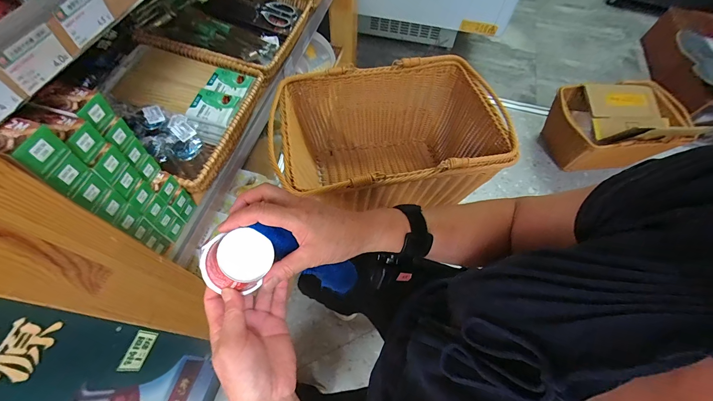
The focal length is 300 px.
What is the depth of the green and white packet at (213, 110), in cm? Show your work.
Endpoints: (191, 103), (235, 114)
Actual span ≈ 9.9 cm
Span in the image = √((235 - 191)² + (114 - 103)²) = 45 px
Distance from the camera = focal length · actual span / span in the image = 300 · 9.9 / 45 = 66.0 cm
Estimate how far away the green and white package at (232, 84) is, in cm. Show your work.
Endpoints: (210, 77), (250, 88)
Actual span ≈ 9.5 cm
Span in the image = √((250 - 210)² + (88 - 77)²) = 41 px
Distance from the camera = focal length · actual span / span in the image = 300 · 9.5 / 41 = 69.5 cm
